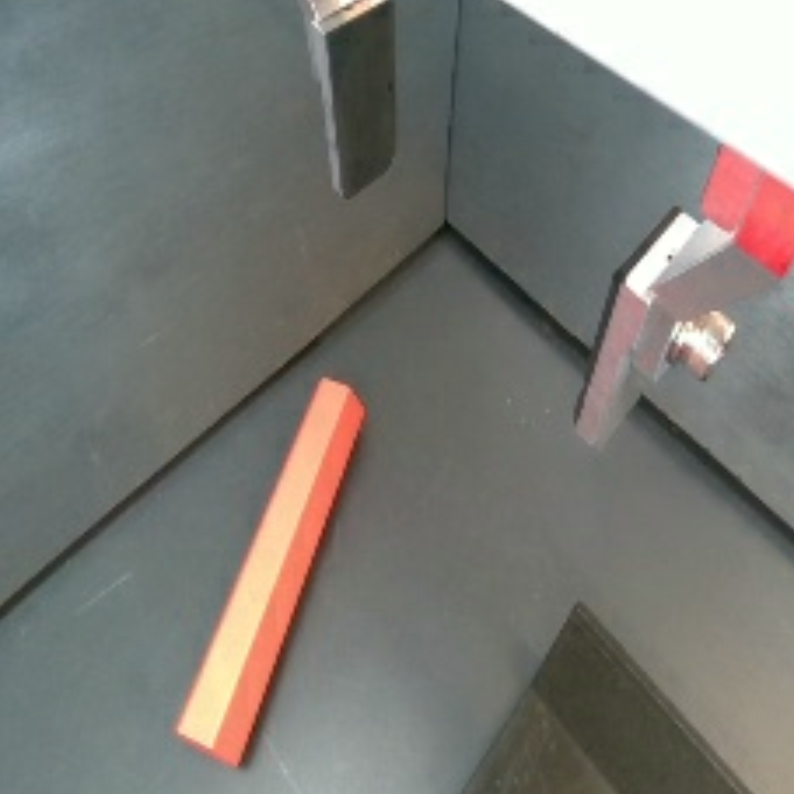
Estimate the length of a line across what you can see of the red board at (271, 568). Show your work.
Real size ≈ 2.8 cm
Edges: (245, 559), (301, 580)
Apparent size = √((301 - 245)² + (580 - 559)²) = 60 px
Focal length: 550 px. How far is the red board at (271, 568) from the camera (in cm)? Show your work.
Distance from the camera = focal length × real size / apparent size = 550 × 2.8 / 60 = 25.7 cm
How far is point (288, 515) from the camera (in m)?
0.276
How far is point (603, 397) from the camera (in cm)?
12.3
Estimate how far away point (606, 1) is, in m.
0.071
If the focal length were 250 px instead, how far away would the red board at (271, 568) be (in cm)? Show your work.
Distance from the camera = focal length × real size / apparent size = 250 × 2.8 / 60 = 11.7 cm
